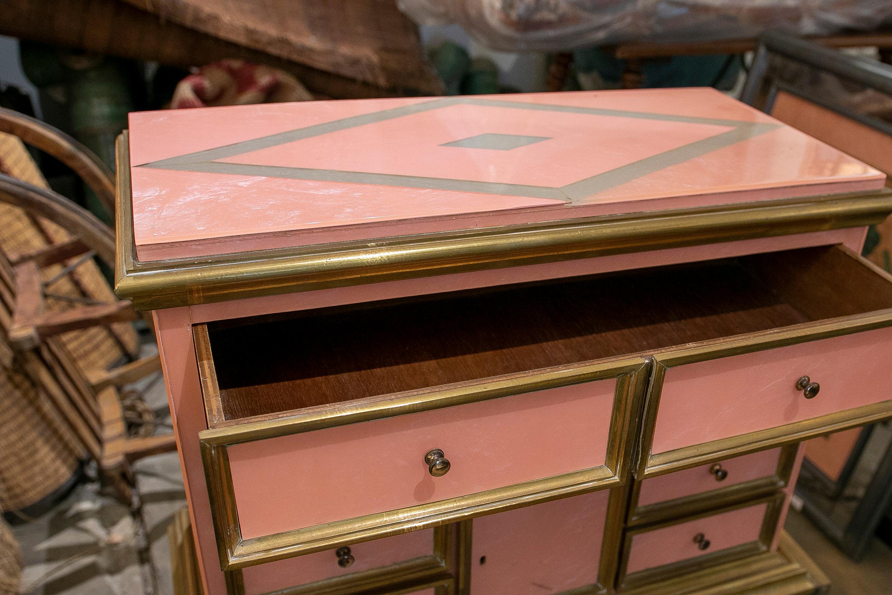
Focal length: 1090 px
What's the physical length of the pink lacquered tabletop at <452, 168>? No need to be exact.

Roughly 753 mm.

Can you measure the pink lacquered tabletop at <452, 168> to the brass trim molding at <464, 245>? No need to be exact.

Approximately 139 mm.

